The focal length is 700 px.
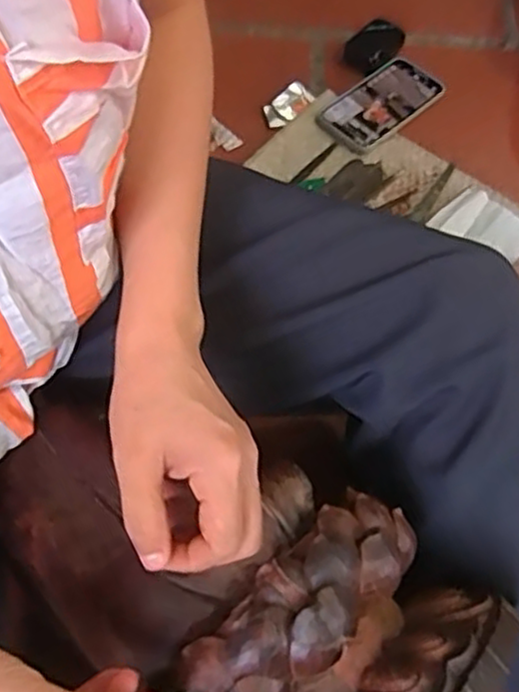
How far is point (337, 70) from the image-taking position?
0.858 m

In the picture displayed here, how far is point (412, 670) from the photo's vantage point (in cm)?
36.9

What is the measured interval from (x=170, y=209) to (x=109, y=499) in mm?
174

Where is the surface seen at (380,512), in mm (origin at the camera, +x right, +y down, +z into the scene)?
(71, 98, 429)

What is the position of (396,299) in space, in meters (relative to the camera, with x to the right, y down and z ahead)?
(0.085, -0.030, 0.442)

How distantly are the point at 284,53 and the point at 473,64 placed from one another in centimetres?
23.4

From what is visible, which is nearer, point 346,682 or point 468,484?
point 346,682

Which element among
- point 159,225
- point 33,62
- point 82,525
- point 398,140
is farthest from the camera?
point 398,140

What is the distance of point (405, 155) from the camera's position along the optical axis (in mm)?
800

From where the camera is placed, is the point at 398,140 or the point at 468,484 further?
the point at 398,140

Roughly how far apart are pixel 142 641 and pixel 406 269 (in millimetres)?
271

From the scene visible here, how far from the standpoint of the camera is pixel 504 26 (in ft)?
3.045

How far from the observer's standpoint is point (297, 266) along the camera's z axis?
1.487 feet

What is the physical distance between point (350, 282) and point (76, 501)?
0.216 meters

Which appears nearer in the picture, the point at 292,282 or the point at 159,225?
the point at 159,225

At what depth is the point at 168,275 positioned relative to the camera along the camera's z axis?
368mm

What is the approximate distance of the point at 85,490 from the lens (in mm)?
420

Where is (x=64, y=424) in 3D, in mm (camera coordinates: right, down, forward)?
(-120, 47, 429)

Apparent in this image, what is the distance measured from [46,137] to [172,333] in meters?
0.133

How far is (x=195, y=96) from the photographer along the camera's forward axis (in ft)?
1.263

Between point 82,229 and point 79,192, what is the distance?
32mm

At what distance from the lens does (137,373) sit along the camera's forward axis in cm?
35.0

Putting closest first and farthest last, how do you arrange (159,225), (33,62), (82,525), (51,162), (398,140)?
1. (33,62)
2. (51,162)
3. (159,225)
4. (82,525)
5. (398,140)
